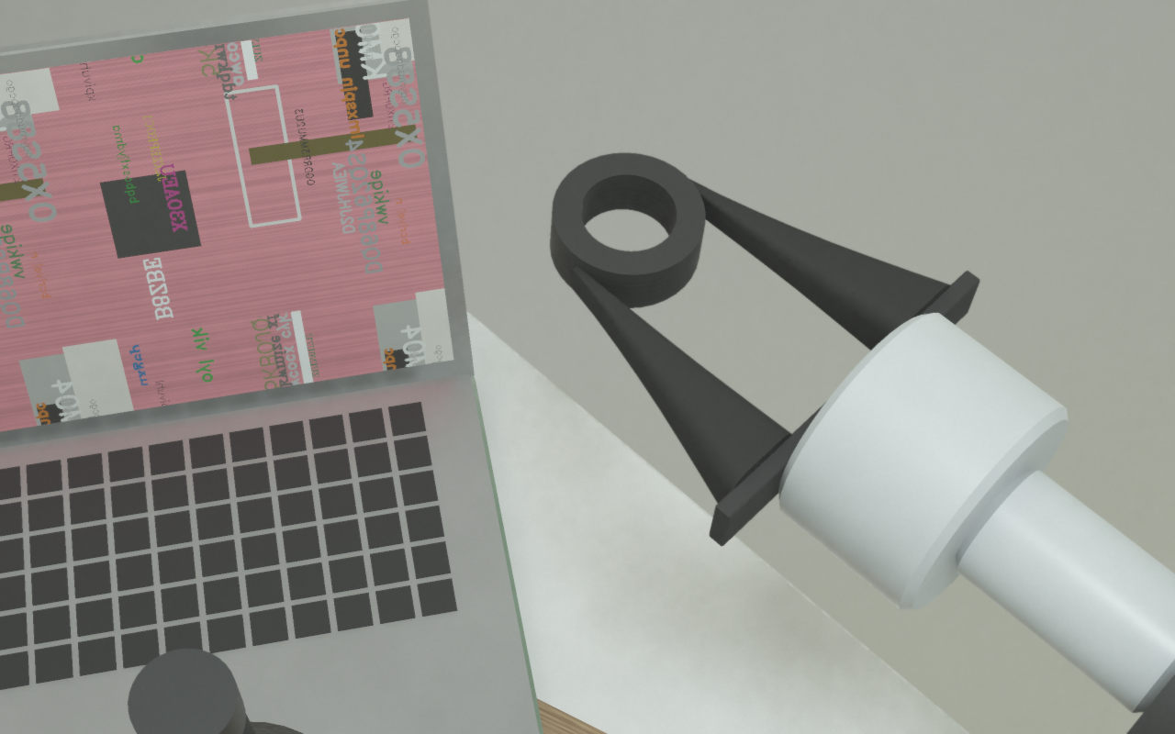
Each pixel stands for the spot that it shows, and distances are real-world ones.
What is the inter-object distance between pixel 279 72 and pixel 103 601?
0.821 ft

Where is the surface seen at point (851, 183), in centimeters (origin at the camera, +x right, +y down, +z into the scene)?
(27.5, -19.1, 196.7)

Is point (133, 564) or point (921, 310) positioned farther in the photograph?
point (133, 564)

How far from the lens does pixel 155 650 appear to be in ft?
2.751

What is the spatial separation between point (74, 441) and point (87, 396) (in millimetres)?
25

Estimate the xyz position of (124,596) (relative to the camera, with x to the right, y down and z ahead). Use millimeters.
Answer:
(-209, 104, 852)

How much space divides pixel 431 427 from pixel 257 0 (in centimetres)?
129.9

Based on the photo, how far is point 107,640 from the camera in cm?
84.0

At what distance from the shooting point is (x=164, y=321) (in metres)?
0.872

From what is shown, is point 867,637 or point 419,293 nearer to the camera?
point 419,293

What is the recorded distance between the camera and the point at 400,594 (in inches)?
33.63

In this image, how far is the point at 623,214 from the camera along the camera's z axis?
6.373 ft

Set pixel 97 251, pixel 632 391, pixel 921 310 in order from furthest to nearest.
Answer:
1. pixel 632 391
2. pixel 97 251
3. pixel 921 310

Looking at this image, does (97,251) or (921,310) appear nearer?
(921,310)

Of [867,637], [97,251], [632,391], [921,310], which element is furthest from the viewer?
[632,391]

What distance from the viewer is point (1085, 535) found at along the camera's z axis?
1.828ft

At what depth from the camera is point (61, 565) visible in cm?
86.1

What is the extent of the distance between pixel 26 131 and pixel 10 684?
241mm

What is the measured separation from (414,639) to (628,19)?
52.88 inches

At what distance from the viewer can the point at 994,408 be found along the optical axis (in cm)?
55.6

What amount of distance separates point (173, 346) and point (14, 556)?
11.9 centimetres

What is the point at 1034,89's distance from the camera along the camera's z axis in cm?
203.7

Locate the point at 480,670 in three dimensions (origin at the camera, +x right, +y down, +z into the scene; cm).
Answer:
(-4.7, 13.4, 83.6)
